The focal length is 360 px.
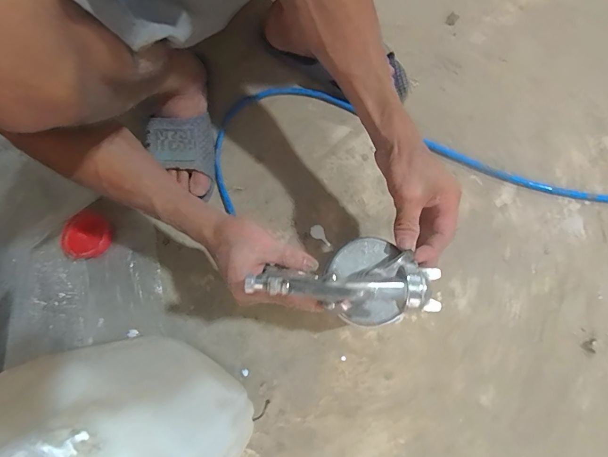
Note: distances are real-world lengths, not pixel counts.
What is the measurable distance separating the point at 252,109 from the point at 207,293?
0.972 ft

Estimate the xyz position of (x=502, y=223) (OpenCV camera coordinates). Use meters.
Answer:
(0.283, -0.007, 0.517)

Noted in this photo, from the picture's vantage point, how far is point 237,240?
35.4 cm

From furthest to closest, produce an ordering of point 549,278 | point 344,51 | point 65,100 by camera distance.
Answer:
1. point 549,278
2. point 344,51
3. point 65,100

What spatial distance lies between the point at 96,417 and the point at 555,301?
543mm

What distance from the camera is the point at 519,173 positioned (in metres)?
0.522

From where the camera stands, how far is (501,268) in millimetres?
505

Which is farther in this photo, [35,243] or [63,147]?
[35,243]

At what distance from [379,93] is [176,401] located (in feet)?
1.118

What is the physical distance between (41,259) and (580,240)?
77.9cm

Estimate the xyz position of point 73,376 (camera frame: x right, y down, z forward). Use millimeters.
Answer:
(-177, 113, 280)

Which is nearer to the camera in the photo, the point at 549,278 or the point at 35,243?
the point at 549,278

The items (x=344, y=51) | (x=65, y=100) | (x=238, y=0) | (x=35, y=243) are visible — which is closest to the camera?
(x=65, y=100)

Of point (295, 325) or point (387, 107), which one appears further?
point (295, 325)

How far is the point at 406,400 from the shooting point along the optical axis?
48.0cm

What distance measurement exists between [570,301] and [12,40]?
2.051 feet

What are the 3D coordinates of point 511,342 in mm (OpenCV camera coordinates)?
(277, 152, 485)

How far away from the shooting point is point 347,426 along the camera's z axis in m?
0.479

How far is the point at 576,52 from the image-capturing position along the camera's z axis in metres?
0.562

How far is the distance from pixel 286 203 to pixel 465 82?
337 mm

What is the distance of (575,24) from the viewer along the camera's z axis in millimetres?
574

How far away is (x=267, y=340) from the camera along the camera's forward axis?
509 mm

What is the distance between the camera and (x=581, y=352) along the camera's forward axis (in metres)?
0.477
